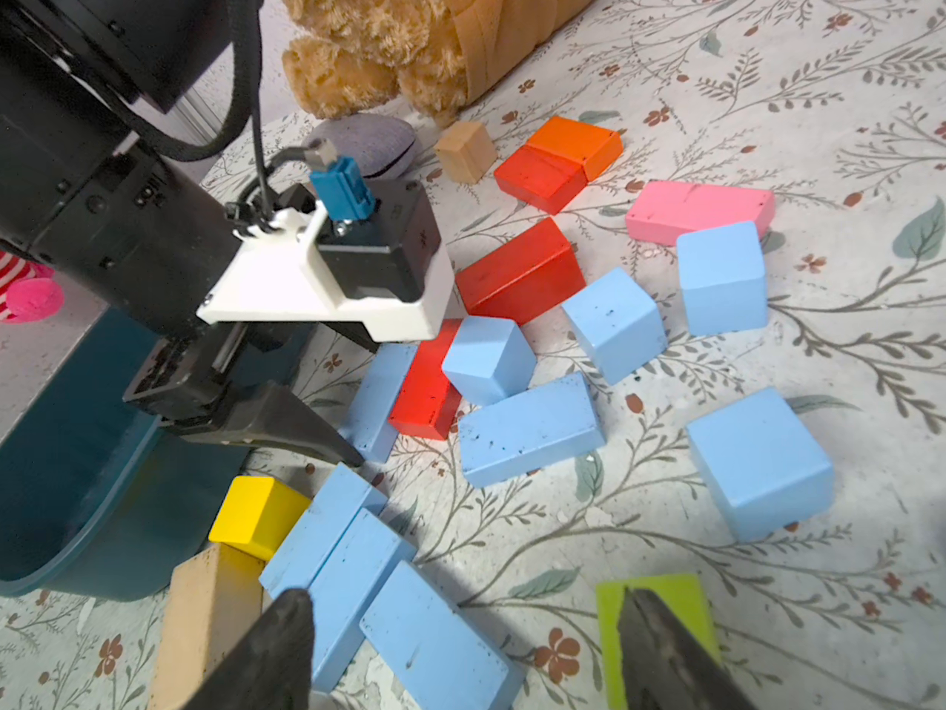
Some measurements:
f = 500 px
How far should the jaws open to grab the yellow cube at (262, 507)? -> 3.5 cm.
Give me the range from the camera to the yellow cube at (262, 507). -> 23.3 cm.
How far away does the green block sit from the point where this was shot? -> 13.8 cm.
Please estimate how far the yellow cube at (262, 507) lies from the green block at (688, 600). -> 18.4 cm.
